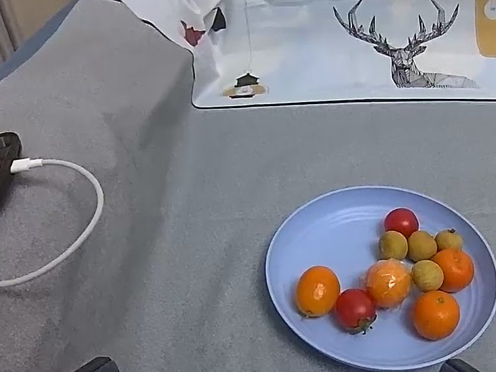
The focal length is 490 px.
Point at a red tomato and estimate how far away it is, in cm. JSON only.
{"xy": [356, 311], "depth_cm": 36.4}
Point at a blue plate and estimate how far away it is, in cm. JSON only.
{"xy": [334, 231], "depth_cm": 44.3}
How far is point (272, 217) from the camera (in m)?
0.473
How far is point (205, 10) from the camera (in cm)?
61.8
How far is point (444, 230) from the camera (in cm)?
43.0
